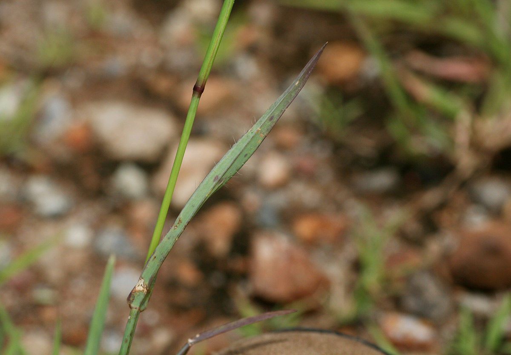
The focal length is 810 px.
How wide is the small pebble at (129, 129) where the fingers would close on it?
15 mm
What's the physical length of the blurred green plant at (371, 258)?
23 mm
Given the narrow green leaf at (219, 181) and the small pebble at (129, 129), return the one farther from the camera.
the small pebble
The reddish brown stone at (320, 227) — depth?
202 mm
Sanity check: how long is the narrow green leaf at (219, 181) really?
46 mm
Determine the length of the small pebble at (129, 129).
26 mm
